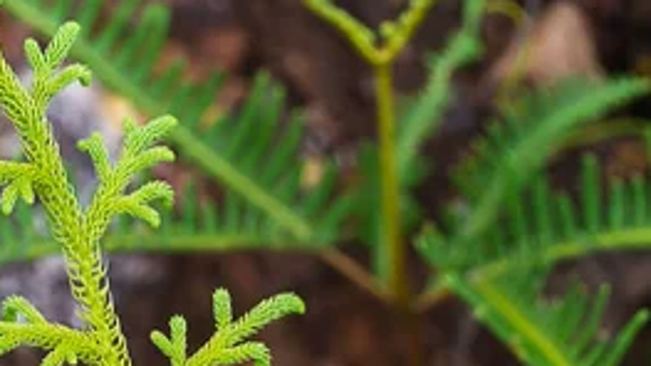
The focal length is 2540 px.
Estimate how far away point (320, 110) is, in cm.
54.2
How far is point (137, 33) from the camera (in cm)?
49.0
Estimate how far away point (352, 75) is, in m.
0.537
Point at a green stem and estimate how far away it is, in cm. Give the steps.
Position in the image: (389, 189)
Edges: (382, 60), (397, 305)
Size in the image = sqrt((397 - 382)^2 + (305 - 60)^2) = 245 px
Actual size ≈ 4.7 cm
Distance = focal length * actual size / size in the image = 2540 * 4.7 / 245 = 48.7 cm
